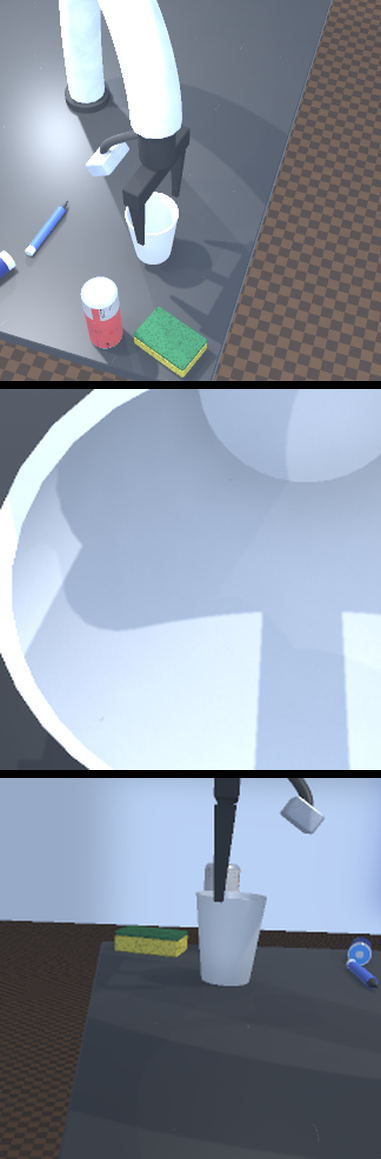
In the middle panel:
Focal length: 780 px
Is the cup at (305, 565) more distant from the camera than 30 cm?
No

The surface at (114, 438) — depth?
13.4 cm

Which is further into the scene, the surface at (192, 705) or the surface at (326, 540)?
The surface at (326, 540)

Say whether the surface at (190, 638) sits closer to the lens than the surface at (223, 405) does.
Yes

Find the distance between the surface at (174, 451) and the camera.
17.7 cm

